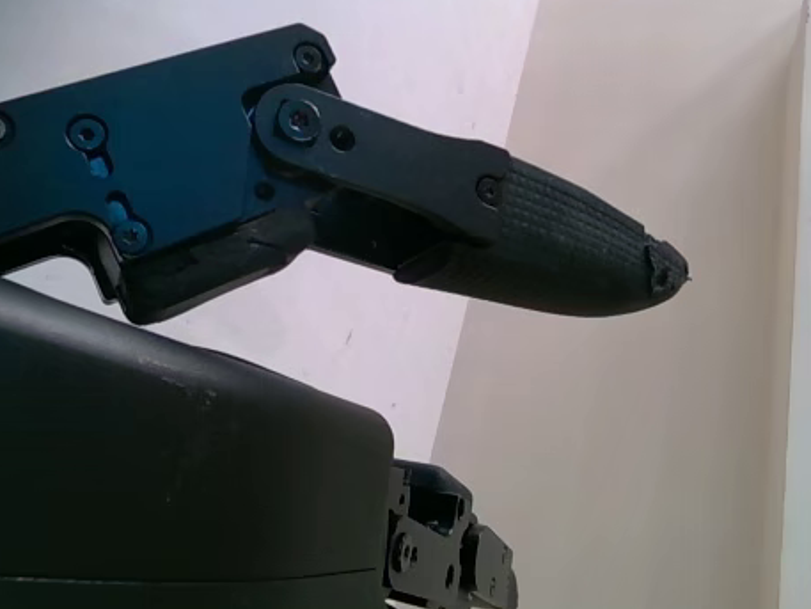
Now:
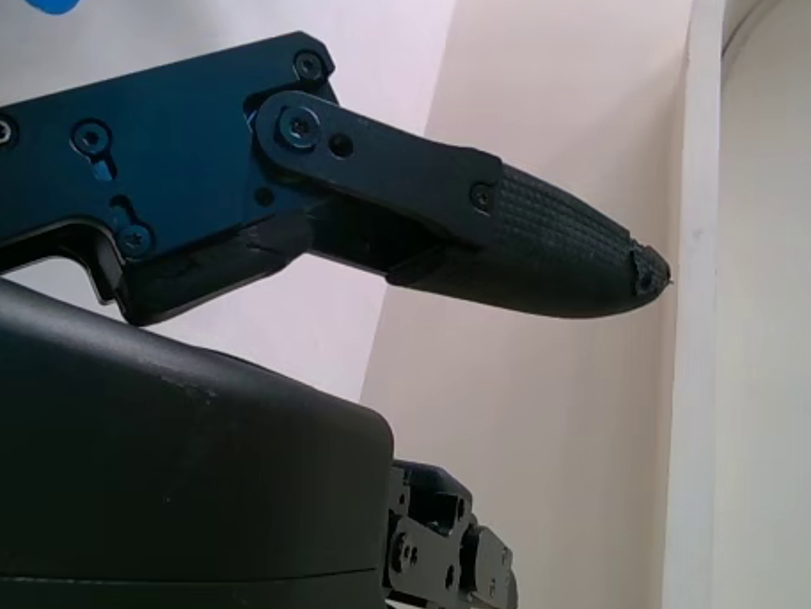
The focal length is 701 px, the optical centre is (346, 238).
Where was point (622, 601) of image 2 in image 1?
[731, 591]
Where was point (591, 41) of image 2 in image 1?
[696, 1]
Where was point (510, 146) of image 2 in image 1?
[601, 115]
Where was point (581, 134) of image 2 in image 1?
[684, 99]
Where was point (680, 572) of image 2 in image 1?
[800, 564]
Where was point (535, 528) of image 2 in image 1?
[635, 511]
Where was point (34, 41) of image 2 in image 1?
out of view
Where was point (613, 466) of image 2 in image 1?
[721, 449]
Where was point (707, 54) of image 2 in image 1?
out of view
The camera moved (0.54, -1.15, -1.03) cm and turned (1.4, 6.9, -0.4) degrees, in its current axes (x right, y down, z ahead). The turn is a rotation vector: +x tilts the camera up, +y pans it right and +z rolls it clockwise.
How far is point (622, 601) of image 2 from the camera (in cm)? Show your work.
Match in image 1: (731, 591)
Lens distortion: small
Corrected for the turn = (731, 591) rotated by (-1.4, -6.9, 0.4) degrees = (629, 595)
Shift in x = 629 − 622 = 7 px, too small to triangulate
Depth by eye ≈ 81.2 cm
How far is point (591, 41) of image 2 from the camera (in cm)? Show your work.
Match in image 1: (696, 1)
Lens distortion: small
Corrected for the turn = (696, 1) rotated by (-1.4, -6.9, 0.4) degrees = (595, 33)
Shift in y = 33 − 41 = -8 px, too small to triangulate
Depth by eye ≈ 116.7 cm
